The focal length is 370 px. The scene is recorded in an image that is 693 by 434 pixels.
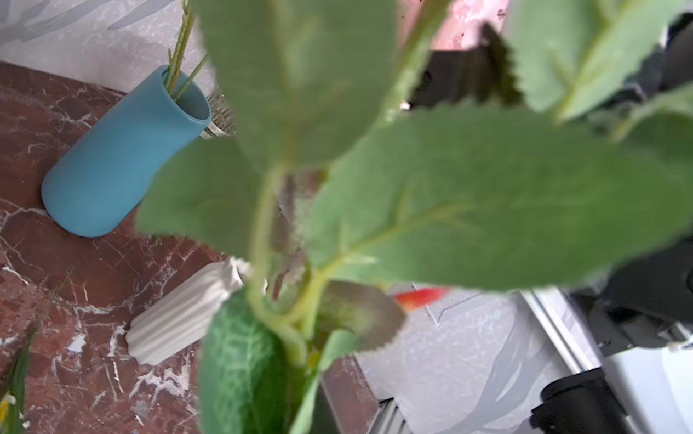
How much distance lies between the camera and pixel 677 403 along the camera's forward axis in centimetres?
33.7

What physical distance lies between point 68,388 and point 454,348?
73.5 cm

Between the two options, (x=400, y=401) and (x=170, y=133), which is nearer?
(x=170, y=133)

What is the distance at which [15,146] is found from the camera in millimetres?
378

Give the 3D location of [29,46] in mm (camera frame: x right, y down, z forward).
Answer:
(-449, -226, 435)

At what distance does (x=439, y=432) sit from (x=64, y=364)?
79.9 centimetres

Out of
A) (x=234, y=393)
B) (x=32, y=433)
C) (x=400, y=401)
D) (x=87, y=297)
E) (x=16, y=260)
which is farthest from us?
(x=400, y=401)

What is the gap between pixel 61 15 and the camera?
432 mm

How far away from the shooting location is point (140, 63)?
1.934 ft

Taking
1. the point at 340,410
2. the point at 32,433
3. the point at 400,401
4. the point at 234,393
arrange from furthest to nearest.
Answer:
the point at 400,401
the point at 340,410
the point at 32,433
the point at 234,393

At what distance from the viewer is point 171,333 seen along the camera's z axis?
382 millimetres

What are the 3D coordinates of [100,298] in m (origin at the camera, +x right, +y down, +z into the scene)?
(-0.291, 0.091, 0.398)

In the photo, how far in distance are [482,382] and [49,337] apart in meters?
0.804

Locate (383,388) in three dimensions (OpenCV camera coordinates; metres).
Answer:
(0.075, 0.370, 0.922)

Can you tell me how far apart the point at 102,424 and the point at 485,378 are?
0.740 metres

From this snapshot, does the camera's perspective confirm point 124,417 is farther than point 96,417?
Yes

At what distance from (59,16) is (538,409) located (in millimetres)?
744

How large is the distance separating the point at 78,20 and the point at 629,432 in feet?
2.530

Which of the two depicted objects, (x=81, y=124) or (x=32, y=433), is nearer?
(x=32, y=433)

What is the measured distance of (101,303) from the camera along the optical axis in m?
0.396

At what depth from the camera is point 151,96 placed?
0.327 meters

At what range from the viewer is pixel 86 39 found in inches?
19.16

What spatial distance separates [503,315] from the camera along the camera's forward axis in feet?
2.714
